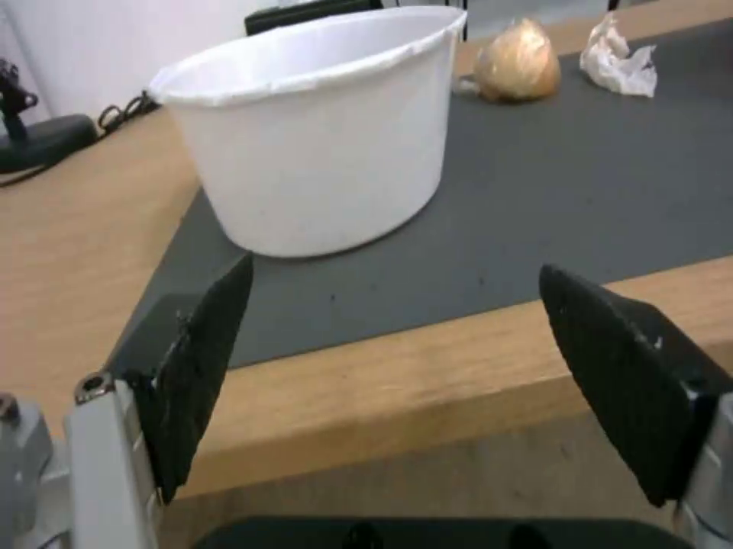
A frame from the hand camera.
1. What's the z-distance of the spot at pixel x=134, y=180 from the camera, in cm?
41.8
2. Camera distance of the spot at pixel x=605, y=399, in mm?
92
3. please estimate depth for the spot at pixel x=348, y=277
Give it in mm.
230
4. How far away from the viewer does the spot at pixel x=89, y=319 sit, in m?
0.242
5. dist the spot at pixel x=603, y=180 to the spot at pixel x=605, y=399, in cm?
22.3
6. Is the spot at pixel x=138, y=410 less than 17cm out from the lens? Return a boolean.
True
